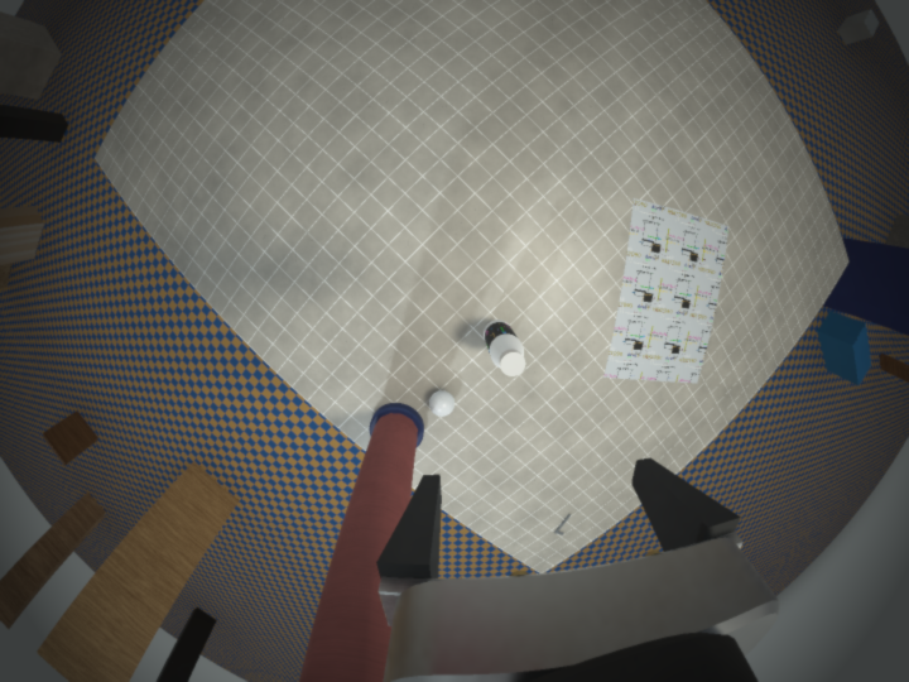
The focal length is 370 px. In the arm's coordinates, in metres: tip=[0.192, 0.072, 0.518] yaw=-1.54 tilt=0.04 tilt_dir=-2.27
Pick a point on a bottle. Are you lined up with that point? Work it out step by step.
Bottle: pixel (504, 347)
Going straight down, the gripper lands at: (471, 294)
Error right in the picture ≈ 0.032 m
Error up in the picture ≈ -0.048 m
Picture right, in the arm's axes = (cos(yaw), sin(yaw)) = (cos(-1.54), sin(-1.54)) = (0.031, -1.000)
Picture up, in the arm's axes = (-sin(yaw), cos(yaw)) = (1.000, 0.031)
Move = error right × picture right + error up × picture up = 0.032 × (0.031, -1.000) + (-0.048) × (1.000, 0.031) = (-0.047, -0.033) m
New position = tip + move = (0.192, 0.072) + (-0.047, -0.033) = (0.145, 0.039) m
Length of the move = √((-0.047)² + (-0.033)²) = 0.057 m
Lined up (within 0.02 m)? 0.057 ≥ 0.02, so no
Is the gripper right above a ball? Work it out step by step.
Ball: pixel (442, 403)
Going straight down, the gripper lands at: (471, 294)
Error right in the picture ≈ -0.049 m
Error up in the picture ≈ -0.157 m
Picture right, in the arm's axes = (cos(yaw), sin(yaw)) = (cos(-1.54), sin(-1.54)) = (0.031, -1.000)
Picture up, in the arm's axes = (-sin(yaw), cos(yaw)) = (1.000, 0.031)
Move = error right × picture right + error up × picture up = -0.049 × (0.031, -1.000) + (-0.157) × (1.000, 0.031) = (-0.159, 0.044) m
New position = tip + move = (0.192, 0.072) + (-0.159, 0.044) = (0.033, 0.116) m
Length of the move = √((-0.159)² + 0.044²) = 0.165 m
Lined up (within 0.02 m)? 0.165 ≥ 0.02, so no
